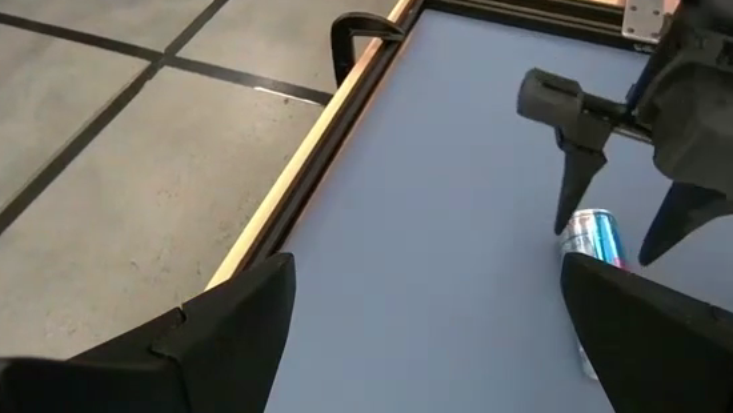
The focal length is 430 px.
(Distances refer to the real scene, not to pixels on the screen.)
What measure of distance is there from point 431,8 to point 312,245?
1.314 feet

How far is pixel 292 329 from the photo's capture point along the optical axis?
0.394 meters

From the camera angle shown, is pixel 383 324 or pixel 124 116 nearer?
pixel 383 324

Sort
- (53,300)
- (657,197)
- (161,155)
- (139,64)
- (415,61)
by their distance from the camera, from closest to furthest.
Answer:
(657,197)
(415,61)
(53,300)
(161,155)
(139,64)

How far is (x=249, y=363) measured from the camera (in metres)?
0.081

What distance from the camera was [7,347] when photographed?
46.10 inches

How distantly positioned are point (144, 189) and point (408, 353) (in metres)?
1.298

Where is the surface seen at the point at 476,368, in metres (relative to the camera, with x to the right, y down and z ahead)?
(0.094, 0.137, 0.363)

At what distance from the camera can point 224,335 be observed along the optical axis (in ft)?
0.233

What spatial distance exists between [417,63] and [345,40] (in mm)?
101

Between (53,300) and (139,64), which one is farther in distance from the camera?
(139,64)

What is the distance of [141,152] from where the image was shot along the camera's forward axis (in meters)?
1.509

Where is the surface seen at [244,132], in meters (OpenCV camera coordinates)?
(-0.426, -0.261, 1.534)

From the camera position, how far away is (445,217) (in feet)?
1.461

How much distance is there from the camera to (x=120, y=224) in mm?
1351

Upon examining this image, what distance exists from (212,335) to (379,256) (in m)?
0.366

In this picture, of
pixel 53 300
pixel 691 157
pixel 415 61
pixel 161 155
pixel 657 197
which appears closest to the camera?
pixel 691 157

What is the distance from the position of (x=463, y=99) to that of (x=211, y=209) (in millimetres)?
1037

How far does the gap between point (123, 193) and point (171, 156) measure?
0.622 feet

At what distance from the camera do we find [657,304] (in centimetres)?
7.2

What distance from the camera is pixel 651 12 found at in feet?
1.807

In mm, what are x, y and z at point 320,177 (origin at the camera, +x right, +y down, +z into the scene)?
(-50, -32, 477)

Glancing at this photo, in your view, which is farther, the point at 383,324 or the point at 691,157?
the point at 383,324
